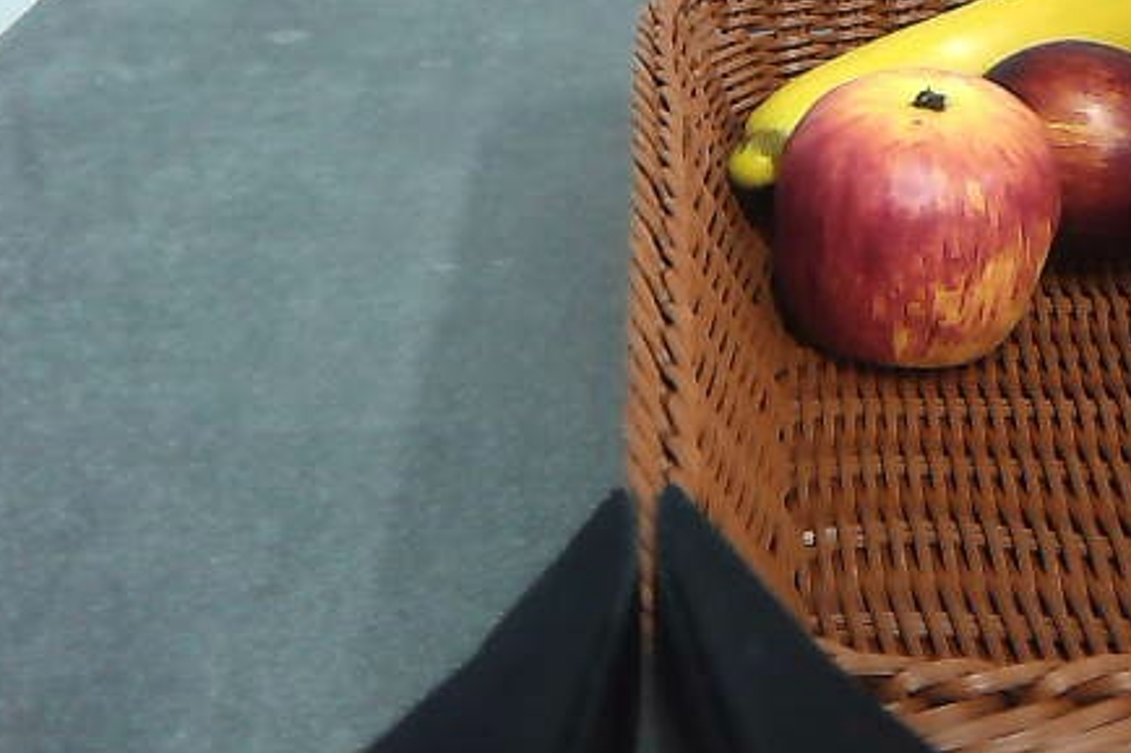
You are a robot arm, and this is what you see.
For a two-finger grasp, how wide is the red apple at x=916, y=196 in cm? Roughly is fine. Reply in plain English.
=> A gripper closing on the red apple at x=916, y=196 needs an opening of about 7 centimetres.
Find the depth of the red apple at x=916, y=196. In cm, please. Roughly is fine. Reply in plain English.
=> The red apple at x=916, y=196 appears at a camera distance of 27 centimetres.
